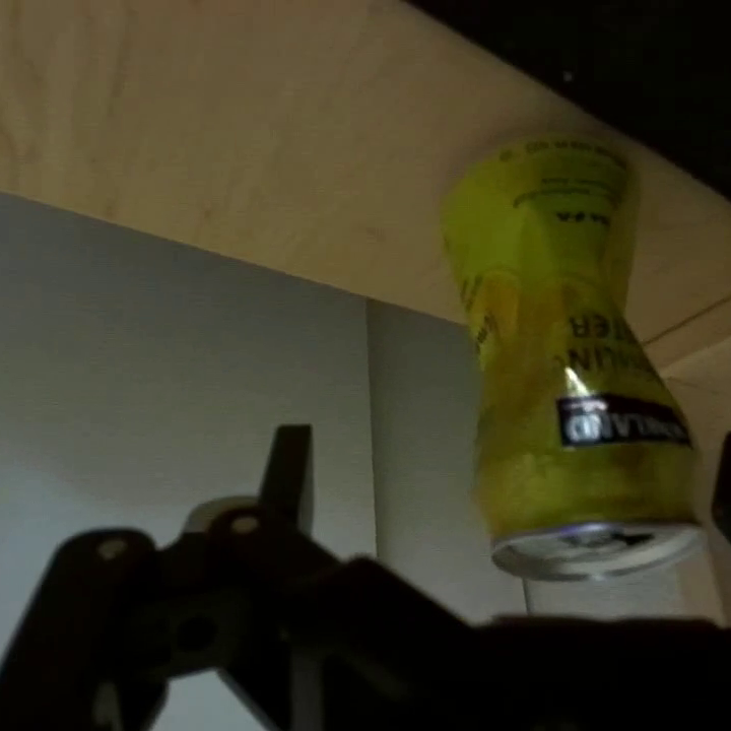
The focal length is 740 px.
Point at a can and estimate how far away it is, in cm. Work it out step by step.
Location: (571, 306)
Edge pixels: (513, 146), (609, 576)
Size in pixels = sqrt((609 - 513)^2 + (576 - 146)^2) = 441 px
Real size: about 12.3 cm
Distance from the camera = focal length * real size / size in pixels = 740 * 12.3 / 441 = 20.6 cm
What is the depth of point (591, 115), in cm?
22.1
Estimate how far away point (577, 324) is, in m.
0.192
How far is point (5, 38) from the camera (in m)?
0.189
